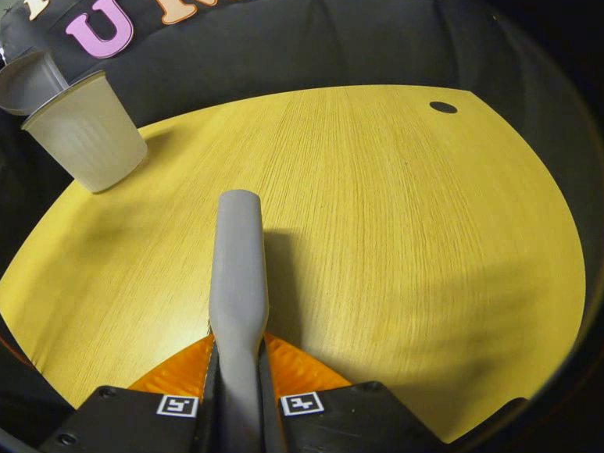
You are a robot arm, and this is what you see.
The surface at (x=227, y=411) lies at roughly 3.0 inches from the camera.
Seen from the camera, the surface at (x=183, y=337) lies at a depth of 6.5 inches.
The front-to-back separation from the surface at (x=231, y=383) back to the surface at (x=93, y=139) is 6.9 inches.
